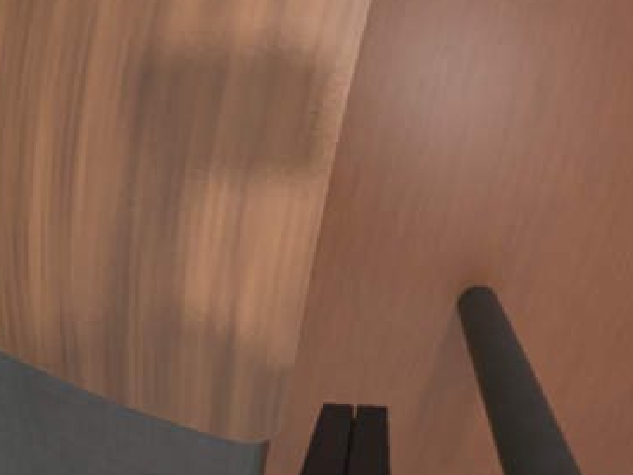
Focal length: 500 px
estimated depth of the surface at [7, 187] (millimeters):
132
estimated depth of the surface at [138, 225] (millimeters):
127
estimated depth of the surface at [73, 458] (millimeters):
163
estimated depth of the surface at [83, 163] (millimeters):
125
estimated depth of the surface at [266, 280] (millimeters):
126
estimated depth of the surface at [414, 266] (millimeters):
986
